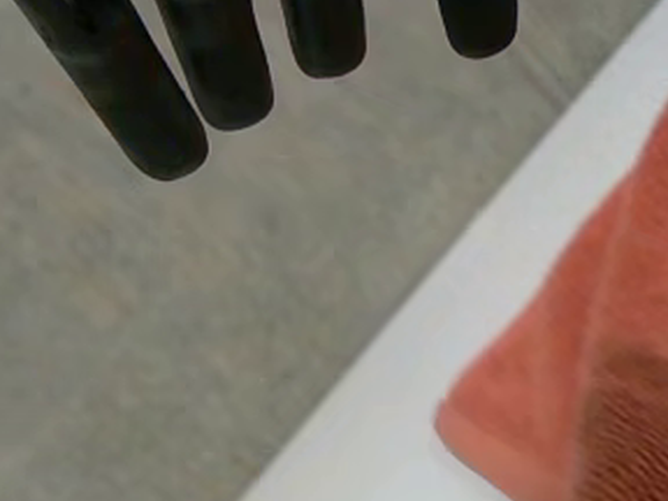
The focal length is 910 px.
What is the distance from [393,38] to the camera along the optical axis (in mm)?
618

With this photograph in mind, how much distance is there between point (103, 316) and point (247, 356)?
9.0cm

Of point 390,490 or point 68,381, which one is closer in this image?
point 390,490

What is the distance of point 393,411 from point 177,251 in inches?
7.02

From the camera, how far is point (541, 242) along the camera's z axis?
507mm

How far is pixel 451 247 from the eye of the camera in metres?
0.627

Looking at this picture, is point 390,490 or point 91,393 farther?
point 91,393

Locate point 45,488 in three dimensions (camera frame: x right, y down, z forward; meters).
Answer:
(-0.173, 0.145, 0.573)

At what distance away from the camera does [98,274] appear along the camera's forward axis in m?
0.579

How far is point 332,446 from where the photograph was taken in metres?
0.533

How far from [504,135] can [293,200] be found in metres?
0.156

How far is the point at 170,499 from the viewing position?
1.935ft

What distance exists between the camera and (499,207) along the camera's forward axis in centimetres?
60.9

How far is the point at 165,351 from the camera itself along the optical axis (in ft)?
1.931

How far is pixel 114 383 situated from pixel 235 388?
0.073m

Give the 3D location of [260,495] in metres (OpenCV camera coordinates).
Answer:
(-0.045, 0.153, 0.569)

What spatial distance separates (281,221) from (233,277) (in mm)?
47

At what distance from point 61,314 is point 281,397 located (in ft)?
0.469

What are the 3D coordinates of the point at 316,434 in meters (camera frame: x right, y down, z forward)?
(-0.011, 0.116, 0.570)

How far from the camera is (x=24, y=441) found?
0.570m

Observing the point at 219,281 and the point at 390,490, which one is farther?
the point at 219,281
